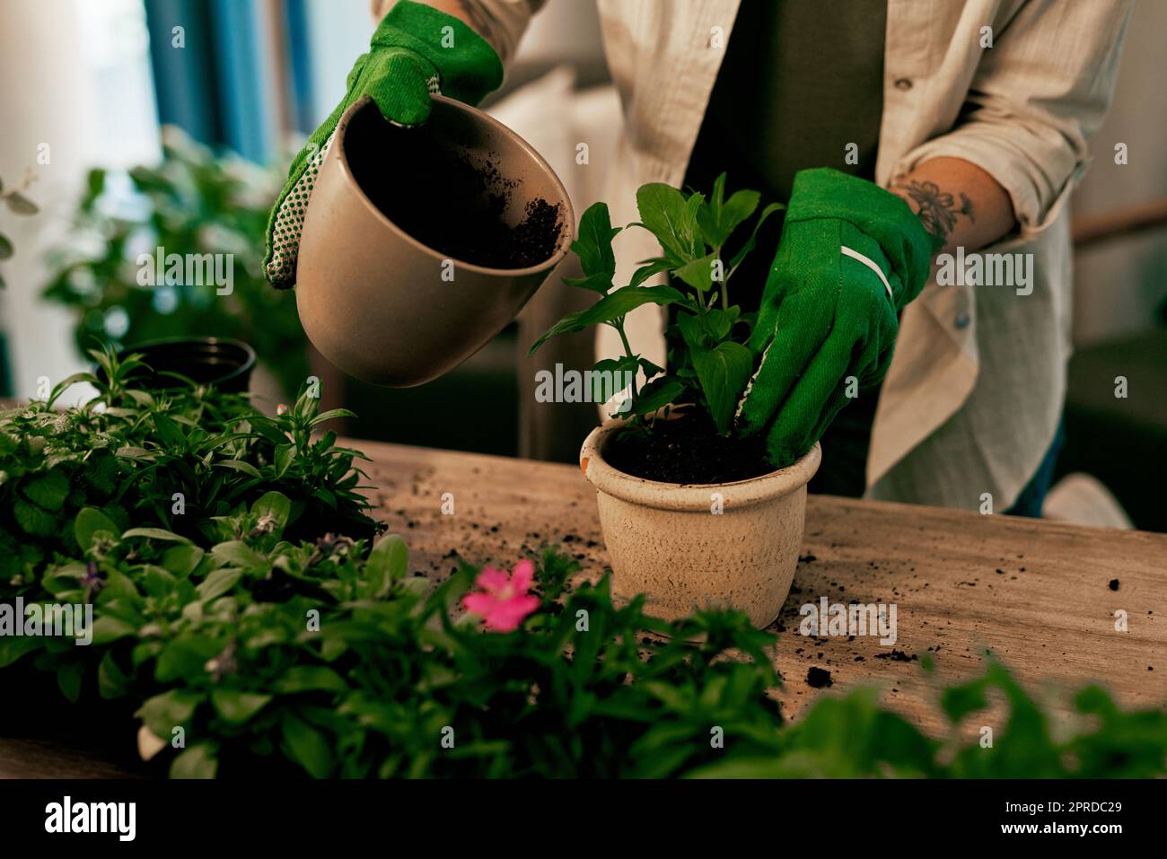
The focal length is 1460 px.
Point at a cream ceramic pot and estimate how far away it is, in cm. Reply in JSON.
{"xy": [403, 276], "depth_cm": 82.7}
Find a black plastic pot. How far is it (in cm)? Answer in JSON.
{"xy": [195, 362], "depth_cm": 112.6}
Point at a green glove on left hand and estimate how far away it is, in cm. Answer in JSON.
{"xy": [831, 306], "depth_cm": 90.0}
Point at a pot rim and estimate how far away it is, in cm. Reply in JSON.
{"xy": [428, 249], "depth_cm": 81.8}
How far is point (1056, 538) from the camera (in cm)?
103.9
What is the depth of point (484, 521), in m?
1.082
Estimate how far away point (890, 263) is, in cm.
96.7
